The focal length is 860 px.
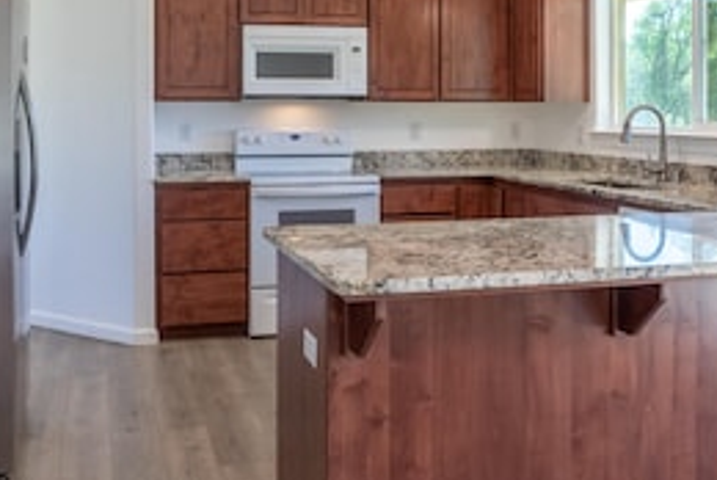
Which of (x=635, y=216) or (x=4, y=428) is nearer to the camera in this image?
(x=4, y=428)

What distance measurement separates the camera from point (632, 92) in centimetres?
501

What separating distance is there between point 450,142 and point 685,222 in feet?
10.2

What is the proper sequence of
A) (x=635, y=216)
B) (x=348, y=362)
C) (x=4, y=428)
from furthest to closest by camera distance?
(x=635, y=216) > (x=4, y=428) > (x=348, y=362)

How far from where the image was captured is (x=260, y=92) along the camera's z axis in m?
5.07

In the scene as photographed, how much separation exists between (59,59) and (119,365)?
5.79 feet

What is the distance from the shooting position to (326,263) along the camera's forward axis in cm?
208

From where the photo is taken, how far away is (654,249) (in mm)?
2304

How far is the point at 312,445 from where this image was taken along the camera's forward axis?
2356 mm

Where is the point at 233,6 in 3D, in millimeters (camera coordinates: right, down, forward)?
(-756, -1400, 4958)

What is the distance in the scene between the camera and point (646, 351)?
2448 millimetres

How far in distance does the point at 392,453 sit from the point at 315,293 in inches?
17.3

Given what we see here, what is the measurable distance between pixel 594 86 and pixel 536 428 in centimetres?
333

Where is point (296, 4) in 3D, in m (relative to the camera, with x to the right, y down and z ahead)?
(-0.38, -1.45, 5.08)

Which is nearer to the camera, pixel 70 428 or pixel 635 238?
pixel 635 238

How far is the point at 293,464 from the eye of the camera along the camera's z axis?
2.58 metres

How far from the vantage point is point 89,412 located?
12.3ft

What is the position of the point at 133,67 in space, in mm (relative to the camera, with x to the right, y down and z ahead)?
(-1246, -957, 4592)

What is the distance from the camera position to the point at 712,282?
8.14 feet

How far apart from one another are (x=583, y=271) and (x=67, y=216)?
142 inches

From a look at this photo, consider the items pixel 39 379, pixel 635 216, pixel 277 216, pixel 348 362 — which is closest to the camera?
pixel 348 362

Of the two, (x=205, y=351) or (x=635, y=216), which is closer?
(x=635, y=216)

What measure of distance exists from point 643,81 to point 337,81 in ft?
5.84
